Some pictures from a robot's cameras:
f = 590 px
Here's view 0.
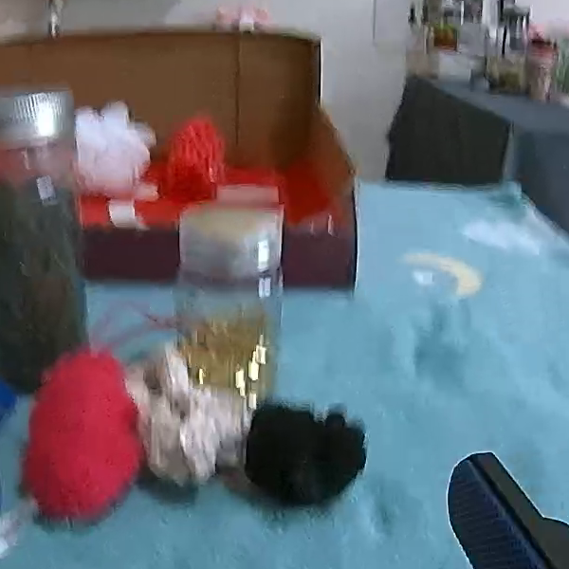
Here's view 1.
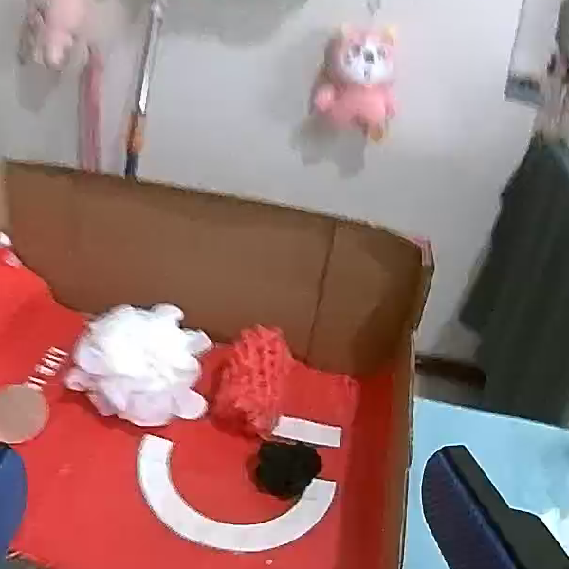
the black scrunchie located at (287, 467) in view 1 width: 43 millimeters.
